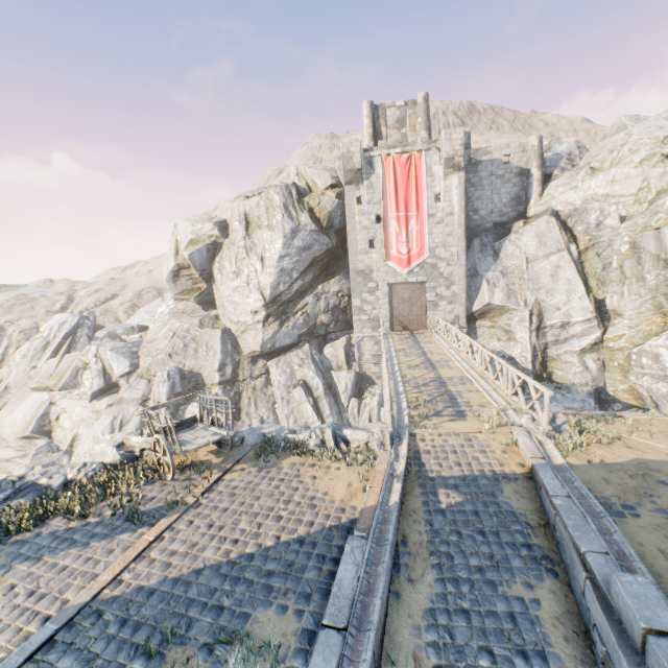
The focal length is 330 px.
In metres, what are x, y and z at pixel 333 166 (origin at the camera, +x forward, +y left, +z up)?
(34.94, 0.05, 17.52)

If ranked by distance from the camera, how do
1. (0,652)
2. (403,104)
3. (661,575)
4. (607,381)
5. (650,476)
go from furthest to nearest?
(403,104) → (607,381) → (650,476) → (661,575) → (0,652)

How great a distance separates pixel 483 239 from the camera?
28.1 metres

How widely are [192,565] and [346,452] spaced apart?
4479 millimetres

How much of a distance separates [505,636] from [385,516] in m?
2.44

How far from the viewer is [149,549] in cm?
629

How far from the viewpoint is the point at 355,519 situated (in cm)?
667

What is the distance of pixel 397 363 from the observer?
57.0 feet

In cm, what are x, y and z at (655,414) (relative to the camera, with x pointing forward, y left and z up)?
(974, -939, -236)

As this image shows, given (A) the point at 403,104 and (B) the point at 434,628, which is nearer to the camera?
(B) the point at 434,628

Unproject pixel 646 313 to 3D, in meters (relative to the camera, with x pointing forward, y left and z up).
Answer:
(20.17, -18.88, 1.23)

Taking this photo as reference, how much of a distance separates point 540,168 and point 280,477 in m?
30.3

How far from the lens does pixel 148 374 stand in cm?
2916

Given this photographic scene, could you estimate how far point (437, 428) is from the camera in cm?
1004

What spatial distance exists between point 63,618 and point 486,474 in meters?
8.50

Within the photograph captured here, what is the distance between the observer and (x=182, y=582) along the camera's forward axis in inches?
217

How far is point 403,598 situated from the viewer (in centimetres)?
578

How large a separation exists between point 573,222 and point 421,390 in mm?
21322

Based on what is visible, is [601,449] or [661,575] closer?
[661,575]

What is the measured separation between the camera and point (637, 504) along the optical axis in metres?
6.50

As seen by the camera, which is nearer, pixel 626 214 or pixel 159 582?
pixel 159 582

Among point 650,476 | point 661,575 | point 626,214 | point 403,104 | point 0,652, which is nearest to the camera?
point 0,652

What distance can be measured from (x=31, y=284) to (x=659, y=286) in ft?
296
